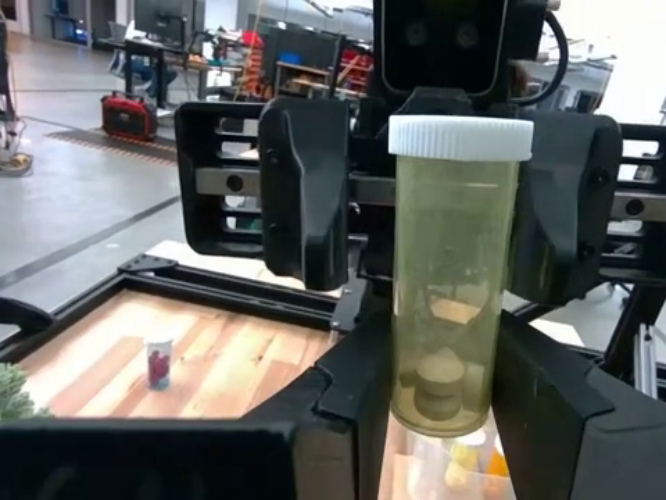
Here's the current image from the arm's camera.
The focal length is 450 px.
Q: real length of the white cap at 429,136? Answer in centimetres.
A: 2.5 centimetres
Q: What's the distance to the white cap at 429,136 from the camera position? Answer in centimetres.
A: 7.7 centimetres
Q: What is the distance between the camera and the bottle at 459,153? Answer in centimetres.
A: 7.7 centimetres
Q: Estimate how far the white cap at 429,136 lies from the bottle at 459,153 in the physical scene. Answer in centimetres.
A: 0.6 centimetres
